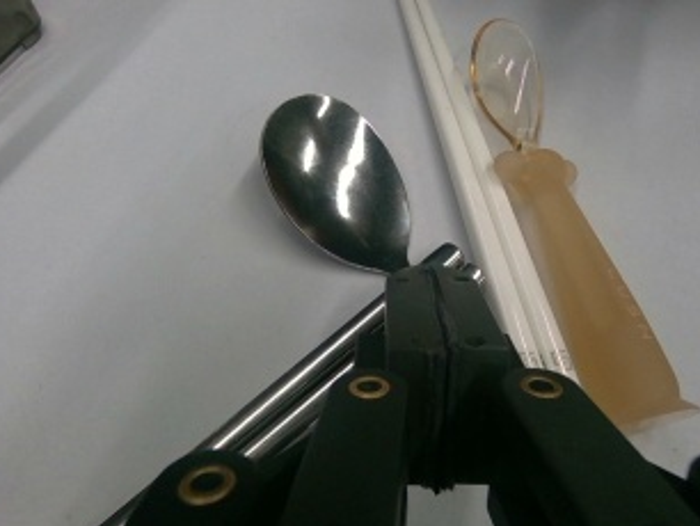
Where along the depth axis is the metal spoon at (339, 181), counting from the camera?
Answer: about 13.2 cm
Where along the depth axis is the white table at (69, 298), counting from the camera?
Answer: about 12.1 cm
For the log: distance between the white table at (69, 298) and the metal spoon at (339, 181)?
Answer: about 7.3 cm
